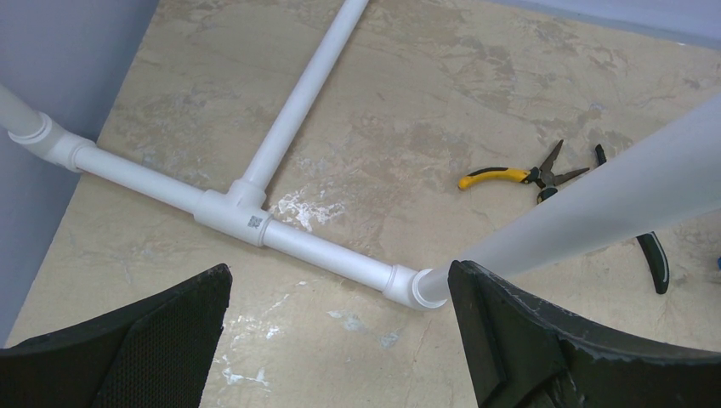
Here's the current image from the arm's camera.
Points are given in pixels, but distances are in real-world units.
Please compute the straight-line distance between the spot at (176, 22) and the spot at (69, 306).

About 0.328 meters.

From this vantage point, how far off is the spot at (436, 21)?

About 0.475 meters.

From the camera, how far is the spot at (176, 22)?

About 0.428 meters.

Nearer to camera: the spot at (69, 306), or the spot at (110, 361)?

The spot at (110, 361).

